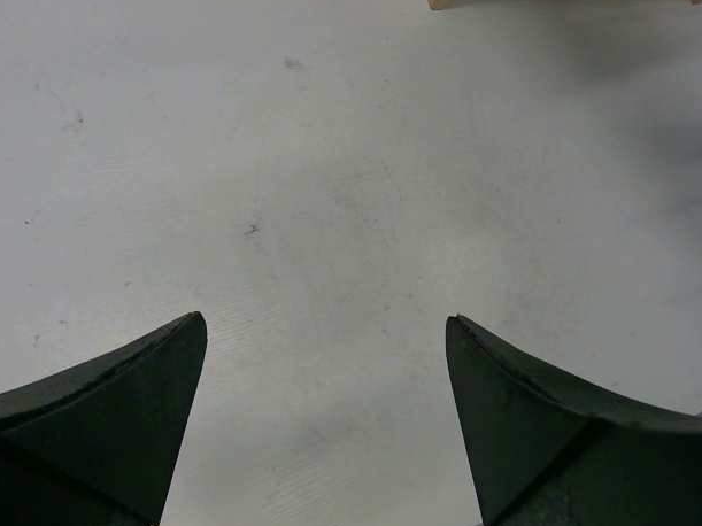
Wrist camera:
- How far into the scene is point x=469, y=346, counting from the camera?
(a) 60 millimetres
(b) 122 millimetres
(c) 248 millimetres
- b
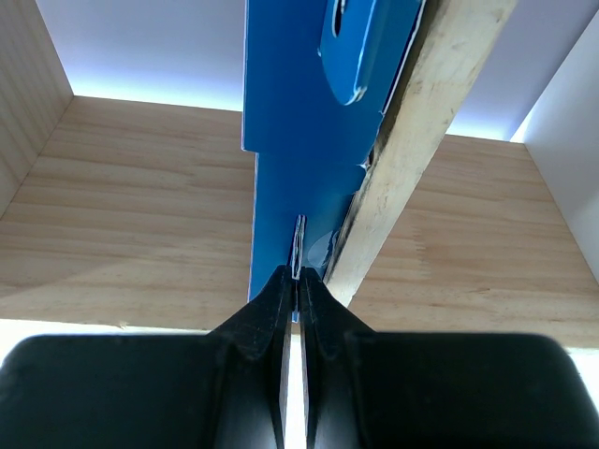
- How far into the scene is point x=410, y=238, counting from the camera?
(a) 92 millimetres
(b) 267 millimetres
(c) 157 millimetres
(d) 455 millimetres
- b
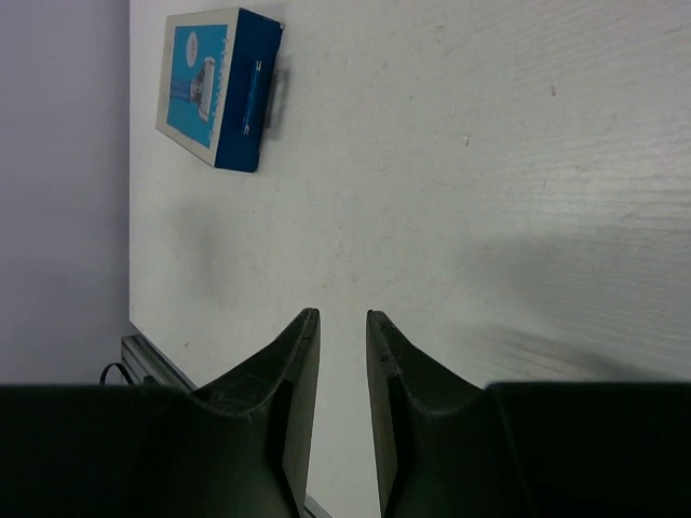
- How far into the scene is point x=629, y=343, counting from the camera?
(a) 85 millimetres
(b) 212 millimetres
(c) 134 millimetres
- c
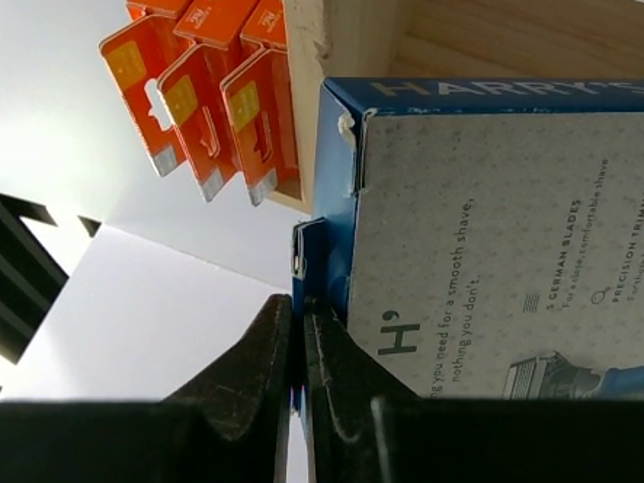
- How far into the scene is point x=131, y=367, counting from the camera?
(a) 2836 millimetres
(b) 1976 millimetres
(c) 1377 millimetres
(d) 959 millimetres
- d
